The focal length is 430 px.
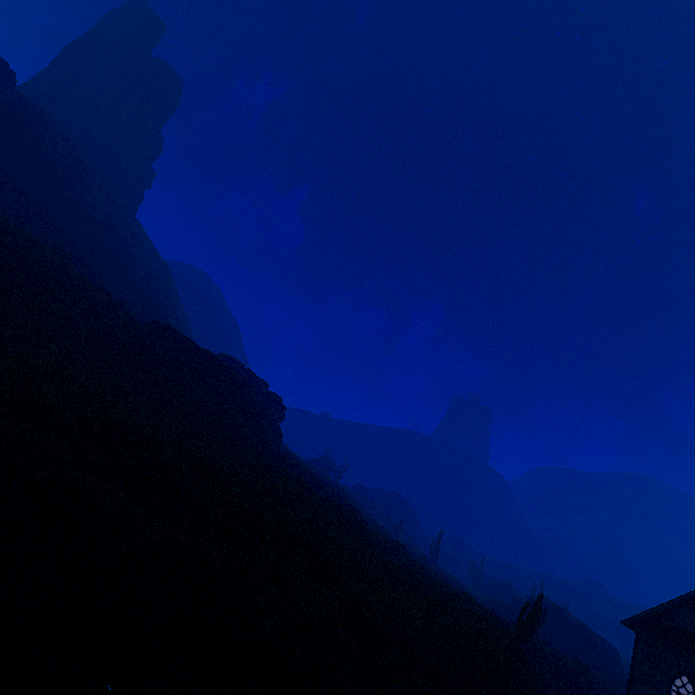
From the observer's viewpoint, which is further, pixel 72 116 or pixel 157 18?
pixel 157 18

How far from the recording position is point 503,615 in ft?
154

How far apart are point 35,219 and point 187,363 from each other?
785 inches

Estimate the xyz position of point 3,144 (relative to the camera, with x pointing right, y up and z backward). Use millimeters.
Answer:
(-31520, 18317, -41085)

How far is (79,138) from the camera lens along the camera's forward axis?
61019 mm

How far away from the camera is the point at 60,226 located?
41.8m

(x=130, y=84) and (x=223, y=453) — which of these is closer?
(x=223, y=453)

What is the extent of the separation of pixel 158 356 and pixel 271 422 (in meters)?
14.6

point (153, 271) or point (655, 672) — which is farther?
point (153, 271)

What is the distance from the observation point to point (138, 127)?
65.0m

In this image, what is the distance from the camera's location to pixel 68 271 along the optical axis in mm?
33125

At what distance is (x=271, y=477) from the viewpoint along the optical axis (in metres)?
24.2

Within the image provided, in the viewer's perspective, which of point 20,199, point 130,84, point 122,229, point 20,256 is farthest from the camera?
point 130,84

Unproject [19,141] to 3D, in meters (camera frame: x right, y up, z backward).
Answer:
(-31.41, 19.41, -43.00)

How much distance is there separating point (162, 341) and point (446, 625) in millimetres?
28584

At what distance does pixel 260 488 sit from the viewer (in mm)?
20293

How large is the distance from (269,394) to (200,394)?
1514 cm

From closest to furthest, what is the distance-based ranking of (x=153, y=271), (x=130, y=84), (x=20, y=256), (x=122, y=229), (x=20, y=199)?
(x=20, y=256), (x=20, y=199), (x=122, y=229), (x=153, y=271), (x=130, y=84)

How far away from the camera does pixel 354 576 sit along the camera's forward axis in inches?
666

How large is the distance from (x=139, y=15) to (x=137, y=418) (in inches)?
2878

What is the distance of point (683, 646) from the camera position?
18874 millimetres

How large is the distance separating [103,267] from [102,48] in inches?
1532

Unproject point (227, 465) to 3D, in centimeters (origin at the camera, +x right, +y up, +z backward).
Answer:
(-648, -656, -2297)
